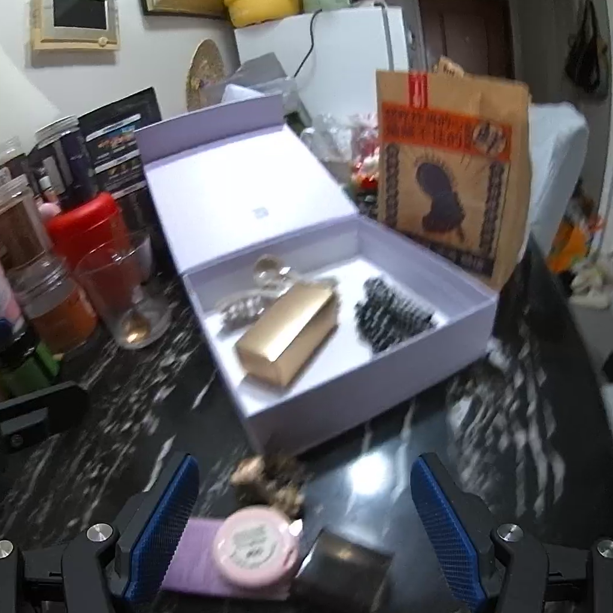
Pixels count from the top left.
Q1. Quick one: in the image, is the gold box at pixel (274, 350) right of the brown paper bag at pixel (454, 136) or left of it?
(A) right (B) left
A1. (B) left

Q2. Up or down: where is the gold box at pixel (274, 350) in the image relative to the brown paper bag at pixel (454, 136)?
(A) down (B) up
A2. (A) down

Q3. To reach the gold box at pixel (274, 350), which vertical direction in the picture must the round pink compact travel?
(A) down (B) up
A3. (B) up

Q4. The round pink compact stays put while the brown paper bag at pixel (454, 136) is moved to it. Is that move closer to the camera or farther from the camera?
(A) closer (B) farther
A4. (A) closer

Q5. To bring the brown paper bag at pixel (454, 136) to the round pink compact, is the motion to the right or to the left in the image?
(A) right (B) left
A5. (B) left

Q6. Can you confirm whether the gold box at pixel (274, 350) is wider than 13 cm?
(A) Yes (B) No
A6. (B) No

